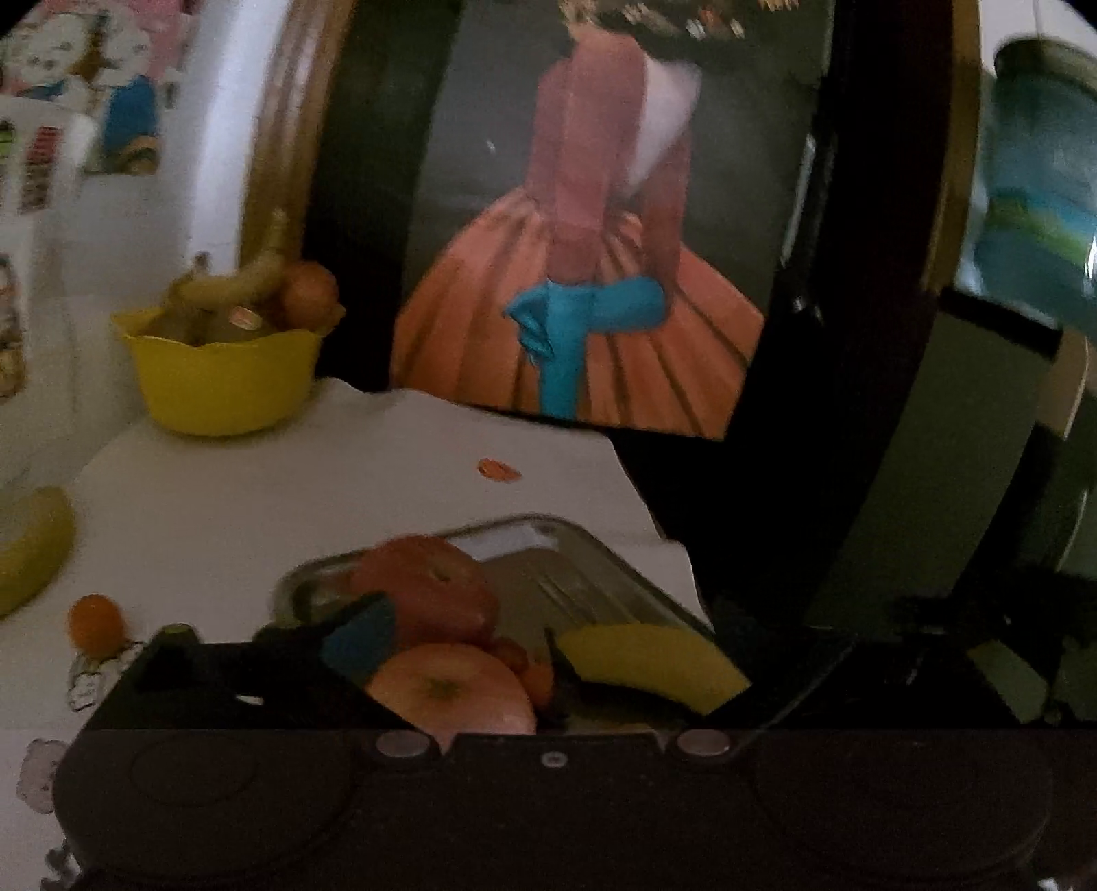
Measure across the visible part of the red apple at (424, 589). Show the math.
True size ≈ 6.9 cm
Edge pixels: (376, 546), (486, 646)
Size in the image = √((486 - 376)² + (646 - 546)²) = 149 px
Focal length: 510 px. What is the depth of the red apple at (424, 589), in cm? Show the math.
Distance = focal length · true size / size in the image = 510 · 6.9 / 149 = 23.6 cm
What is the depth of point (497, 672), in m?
0.184
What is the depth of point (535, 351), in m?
0.791
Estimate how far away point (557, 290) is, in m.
0.749
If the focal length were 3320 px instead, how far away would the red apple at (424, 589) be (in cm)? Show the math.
Distance = focal length · true size / size in the image = 3320 · 6.9 / 149 = 153.7 cm
